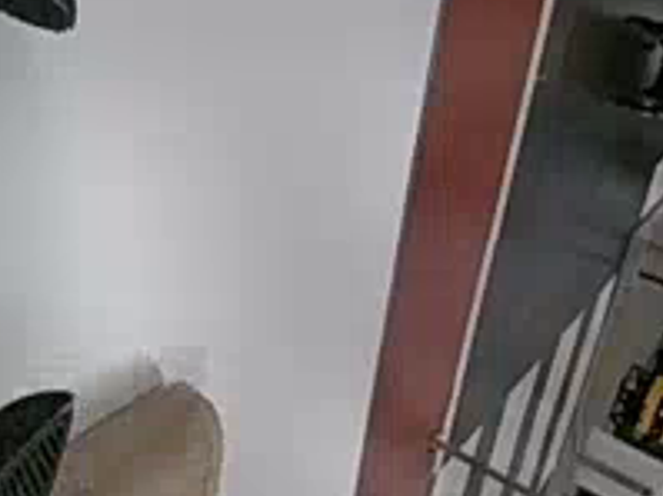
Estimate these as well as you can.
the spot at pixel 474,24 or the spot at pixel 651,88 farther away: spot at pixel 651,88
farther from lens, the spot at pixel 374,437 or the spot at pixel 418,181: spot at pixel 374,437
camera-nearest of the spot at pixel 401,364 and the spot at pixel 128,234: spot at pixel 128,234
